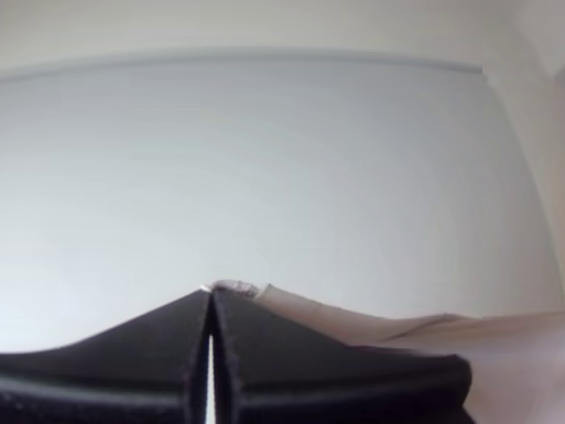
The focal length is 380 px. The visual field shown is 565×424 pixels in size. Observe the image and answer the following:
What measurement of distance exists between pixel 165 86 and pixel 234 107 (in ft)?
0.492

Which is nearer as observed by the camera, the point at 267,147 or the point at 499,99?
the point at 267,147

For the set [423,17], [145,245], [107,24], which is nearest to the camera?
[145,245]

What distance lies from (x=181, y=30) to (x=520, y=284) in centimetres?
104.8

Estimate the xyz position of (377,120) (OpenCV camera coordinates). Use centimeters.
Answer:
(22.7, -20.9, 85.5)

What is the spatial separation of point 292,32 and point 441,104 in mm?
444

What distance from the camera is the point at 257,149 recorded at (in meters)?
0.739

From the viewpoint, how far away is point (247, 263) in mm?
661

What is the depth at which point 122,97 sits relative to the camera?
2.285 feet

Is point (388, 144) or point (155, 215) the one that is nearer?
point (155, 215)

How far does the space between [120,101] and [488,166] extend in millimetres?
932

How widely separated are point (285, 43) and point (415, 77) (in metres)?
0.381

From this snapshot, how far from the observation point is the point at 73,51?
68.3 cm

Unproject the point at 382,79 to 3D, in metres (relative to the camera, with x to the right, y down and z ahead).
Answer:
(0.267, -0.330, 0.911)

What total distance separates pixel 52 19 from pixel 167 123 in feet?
1.384

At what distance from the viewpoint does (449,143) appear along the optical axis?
2.982ft

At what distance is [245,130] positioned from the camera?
746 millimetres

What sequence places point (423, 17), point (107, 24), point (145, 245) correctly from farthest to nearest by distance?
point (423, 17) > point (107, 24) > point (145, 245)

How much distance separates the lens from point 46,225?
578 mm

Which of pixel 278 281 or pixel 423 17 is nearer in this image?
pixel 278 281

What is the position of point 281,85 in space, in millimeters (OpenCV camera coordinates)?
(4, -279, 810)

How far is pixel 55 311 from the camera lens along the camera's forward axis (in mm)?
539

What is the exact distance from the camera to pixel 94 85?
0.688 m
